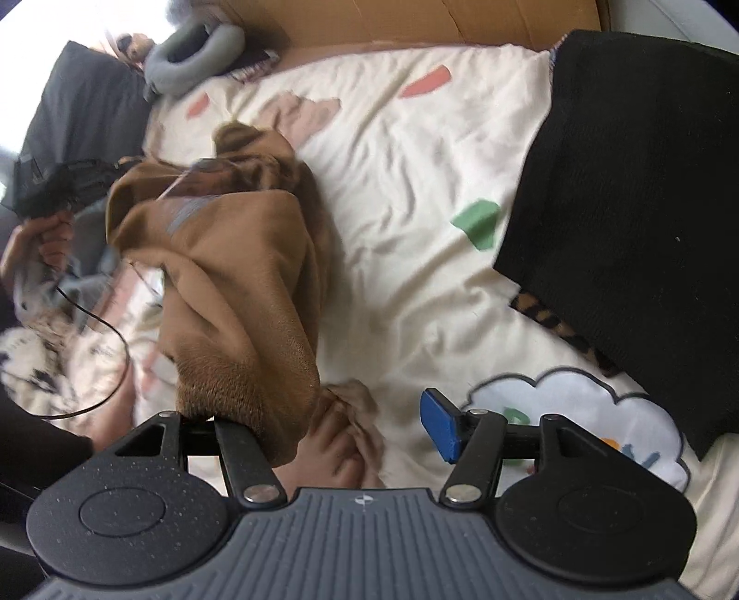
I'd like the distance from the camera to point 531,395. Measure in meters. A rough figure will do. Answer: I'd estimate 0.21 meters.
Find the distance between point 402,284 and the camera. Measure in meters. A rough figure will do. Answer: Looks like 0.29 meters.
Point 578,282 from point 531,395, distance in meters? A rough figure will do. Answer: About 0.08 meters.
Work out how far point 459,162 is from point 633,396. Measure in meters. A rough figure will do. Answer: The distance is about 0.26 meters.
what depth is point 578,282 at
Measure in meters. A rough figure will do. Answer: Looks like 0.18 meters.
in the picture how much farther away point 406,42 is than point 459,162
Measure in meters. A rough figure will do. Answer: by 0.16 meters
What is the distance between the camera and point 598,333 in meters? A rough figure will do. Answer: Roughly 0.18 meters from the viewpoint.
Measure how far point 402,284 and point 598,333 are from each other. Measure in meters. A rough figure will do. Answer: Best guess: 0.16 meters.
